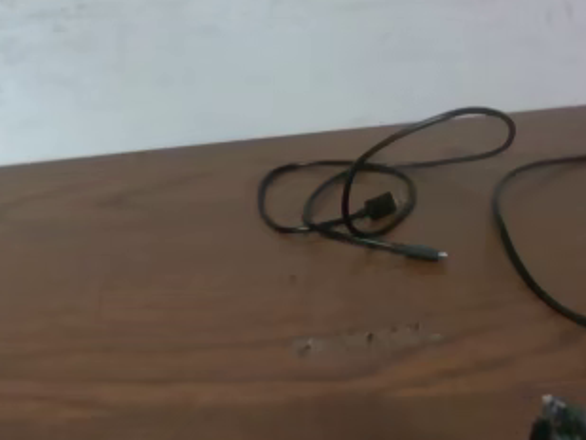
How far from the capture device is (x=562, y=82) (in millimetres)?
621

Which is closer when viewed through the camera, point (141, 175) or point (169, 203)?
point (169, 203)

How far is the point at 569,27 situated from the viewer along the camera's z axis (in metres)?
0.596

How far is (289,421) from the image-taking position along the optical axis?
0.996 ft

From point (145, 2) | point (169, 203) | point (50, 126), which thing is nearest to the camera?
point (169, 203)

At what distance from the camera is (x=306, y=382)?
326 millimetres

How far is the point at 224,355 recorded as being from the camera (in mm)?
347

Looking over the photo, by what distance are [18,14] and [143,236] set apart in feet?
0.815

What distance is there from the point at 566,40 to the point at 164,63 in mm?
366

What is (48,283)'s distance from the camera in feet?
1.365

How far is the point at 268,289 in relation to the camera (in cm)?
40.0

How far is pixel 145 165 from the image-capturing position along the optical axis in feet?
1.881

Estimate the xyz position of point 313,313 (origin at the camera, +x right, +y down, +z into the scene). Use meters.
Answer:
(0.011, 0.057, 0.375)

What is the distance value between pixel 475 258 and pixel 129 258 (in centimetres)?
23.6

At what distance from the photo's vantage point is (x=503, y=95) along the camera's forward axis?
0.620 metres

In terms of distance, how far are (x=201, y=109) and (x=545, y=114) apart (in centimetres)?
31.9

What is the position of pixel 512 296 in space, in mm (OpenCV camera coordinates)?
(128, 46, 381)

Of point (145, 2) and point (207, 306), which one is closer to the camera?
point (207, 306)

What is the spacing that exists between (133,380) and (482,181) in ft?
1.038

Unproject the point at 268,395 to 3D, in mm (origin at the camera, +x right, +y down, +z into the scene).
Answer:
(-13, 92, 319)

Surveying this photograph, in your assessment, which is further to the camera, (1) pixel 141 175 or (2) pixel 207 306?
(1) pixel 141 175

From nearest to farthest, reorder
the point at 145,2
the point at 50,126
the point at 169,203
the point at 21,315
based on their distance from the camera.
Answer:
the point at 21,315
the point at 169,203
the point at 145,2
the point at 50,126

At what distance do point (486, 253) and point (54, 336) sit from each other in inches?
11.17
